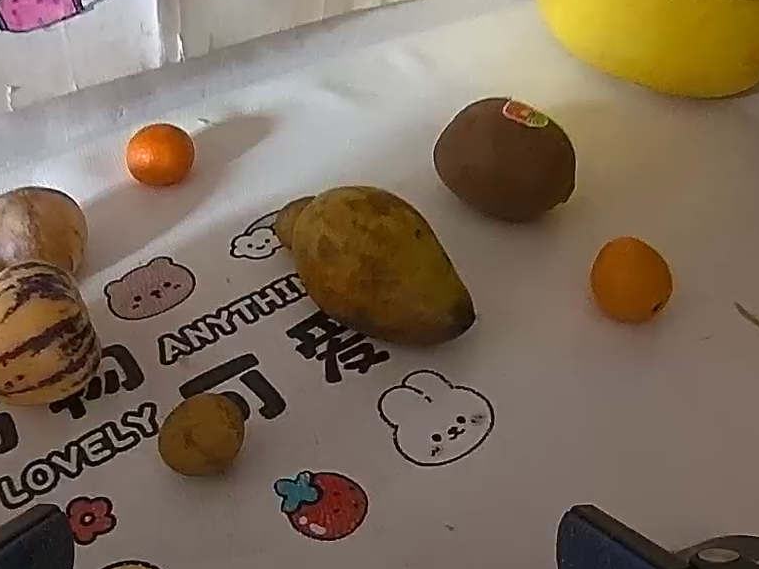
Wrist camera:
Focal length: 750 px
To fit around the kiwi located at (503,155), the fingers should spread 2.4 inches.
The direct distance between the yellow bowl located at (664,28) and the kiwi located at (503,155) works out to 6.2 inches.
